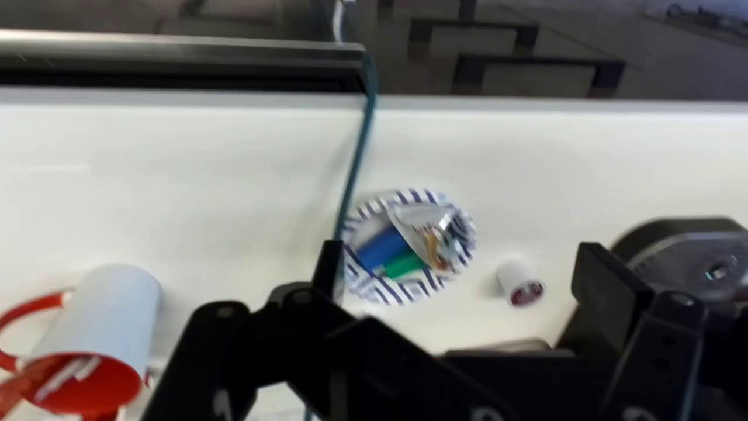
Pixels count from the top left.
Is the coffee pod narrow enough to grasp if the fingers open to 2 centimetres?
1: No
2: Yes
1
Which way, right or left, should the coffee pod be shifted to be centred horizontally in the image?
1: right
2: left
2
